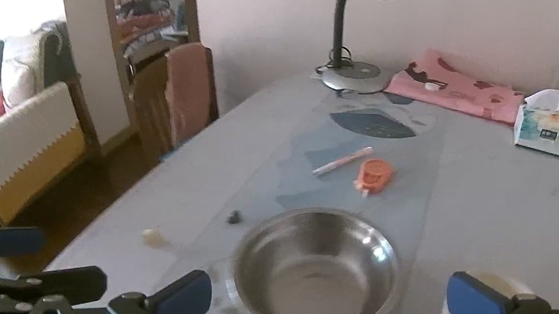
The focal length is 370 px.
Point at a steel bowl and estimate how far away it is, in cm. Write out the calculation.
Location: (317, 274)
Endpoints: (233, 283), (397, 267)
Apparent size = sqrt((397 - 233)^2 + (283 - 267)^2) = 165 px
True size ≈ 18.4 cm
Distance = focal length * true size / apparent size = 370 * 18.4 / 165 = 41.3 cm
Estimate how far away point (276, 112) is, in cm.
80.9
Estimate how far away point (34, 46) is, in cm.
137.8
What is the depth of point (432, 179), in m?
0.618
